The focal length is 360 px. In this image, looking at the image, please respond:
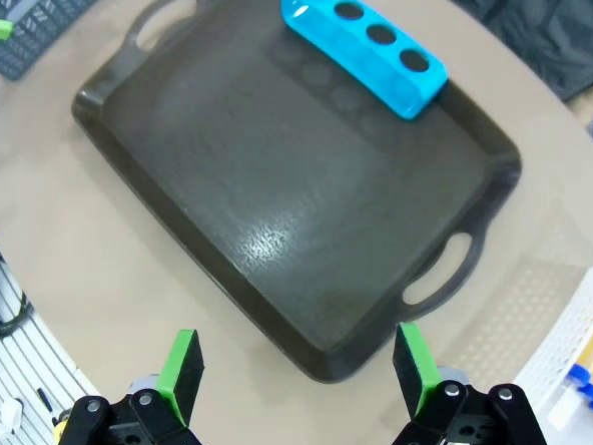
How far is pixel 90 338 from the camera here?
12.41 inches

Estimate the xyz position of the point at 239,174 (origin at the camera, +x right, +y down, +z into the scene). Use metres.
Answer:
(-0.052, -0.044, 0.330)

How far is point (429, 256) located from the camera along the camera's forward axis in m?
0.316

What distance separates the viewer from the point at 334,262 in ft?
1.042

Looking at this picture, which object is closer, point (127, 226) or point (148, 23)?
point (127, 226)

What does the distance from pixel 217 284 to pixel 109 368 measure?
6.21 inches

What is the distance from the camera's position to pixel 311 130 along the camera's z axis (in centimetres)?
33.4

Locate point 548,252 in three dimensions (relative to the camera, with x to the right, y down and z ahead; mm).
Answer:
(264, 29, 317)

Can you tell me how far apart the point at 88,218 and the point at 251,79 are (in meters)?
0.219

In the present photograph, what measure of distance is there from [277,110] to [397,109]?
114 millimetres

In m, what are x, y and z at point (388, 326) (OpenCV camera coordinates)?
(0.077, 0.087, 0.292)

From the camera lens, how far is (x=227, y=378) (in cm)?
30.8

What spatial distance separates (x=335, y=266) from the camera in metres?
0.317

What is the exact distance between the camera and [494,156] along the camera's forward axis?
1.061ft

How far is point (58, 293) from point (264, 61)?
32.4 centimetres

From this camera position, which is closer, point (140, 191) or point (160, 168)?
point (140, 191)

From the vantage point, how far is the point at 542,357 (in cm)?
28.3

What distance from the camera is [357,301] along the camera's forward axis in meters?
0.313

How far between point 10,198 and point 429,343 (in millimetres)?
486

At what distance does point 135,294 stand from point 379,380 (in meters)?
0.242

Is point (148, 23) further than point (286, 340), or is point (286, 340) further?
point (148, 23)
